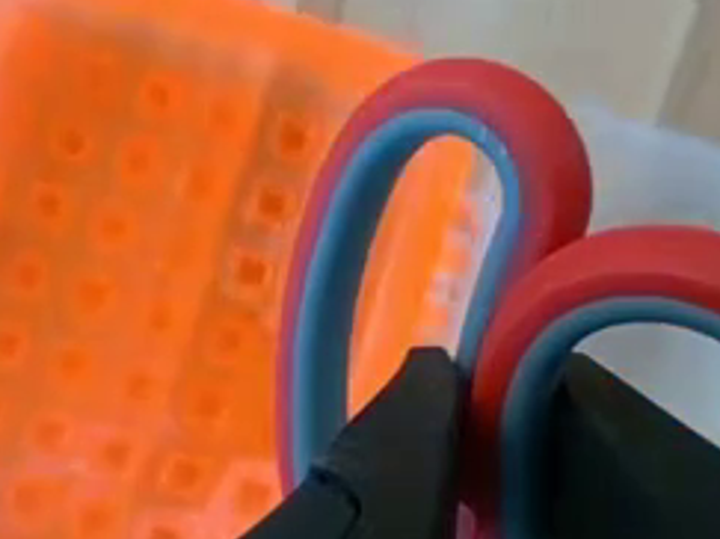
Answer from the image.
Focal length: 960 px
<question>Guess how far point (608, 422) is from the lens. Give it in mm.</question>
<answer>85 mm.</answer>
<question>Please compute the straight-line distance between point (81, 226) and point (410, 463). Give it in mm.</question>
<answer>179 mm.</answer>
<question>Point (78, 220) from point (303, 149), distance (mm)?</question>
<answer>57 mm.</answer>
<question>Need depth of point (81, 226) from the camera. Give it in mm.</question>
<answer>239 mm.</answer>
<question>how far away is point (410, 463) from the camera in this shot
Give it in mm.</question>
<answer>77 mm.</answer>
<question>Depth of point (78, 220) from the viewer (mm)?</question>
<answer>239 mm.</answer>
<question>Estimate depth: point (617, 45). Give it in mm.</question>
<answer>231 mm.</answer>
